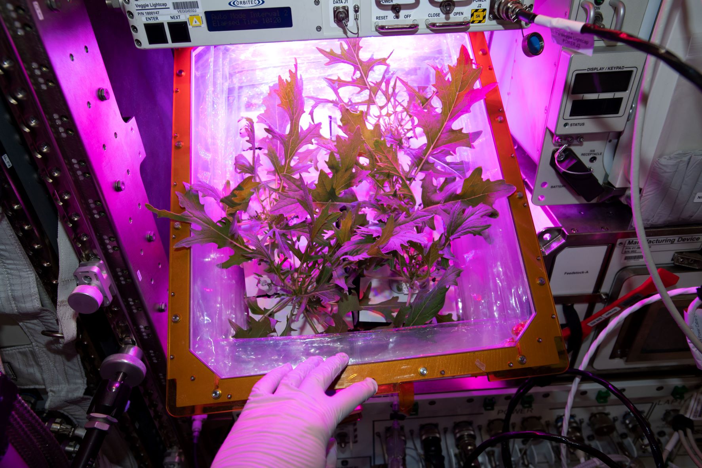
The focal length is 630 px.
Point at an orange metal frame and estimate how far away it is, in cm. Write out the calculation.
Location: (388, 375)
Endpoints: (172, 290), (548, 288)
Apparent size = sqrt((548 - 172)^2 + (290 - 288)^2) = 376 px
Physical size ≈ 40.0 cm
Distance = focal length * physical size / apparent size = 630 * 40.0 / 376 = 67.0 cm
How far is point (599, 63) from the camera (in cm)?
65.8
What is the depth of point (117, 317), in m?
0.720
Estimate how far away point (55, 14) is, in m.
0.580
